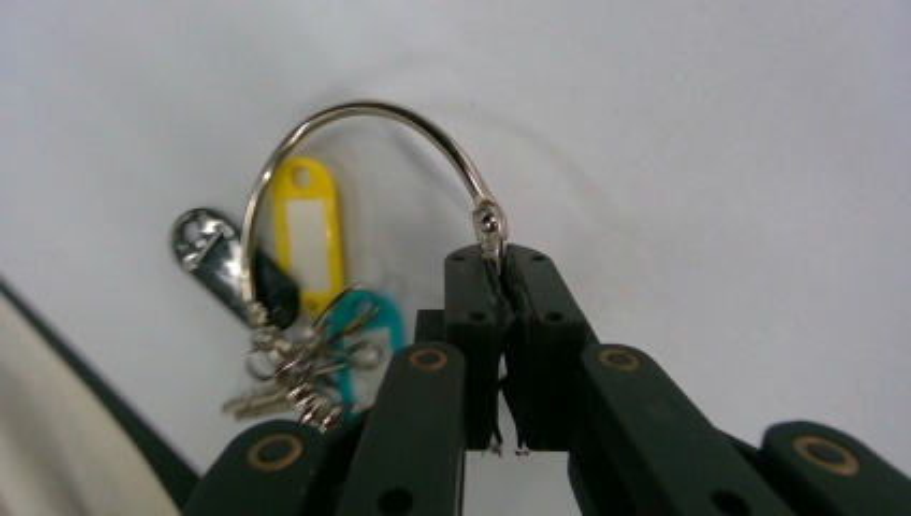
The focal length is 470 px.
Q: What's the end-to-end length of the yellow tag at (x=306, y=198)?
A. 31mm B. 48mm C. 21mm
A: B
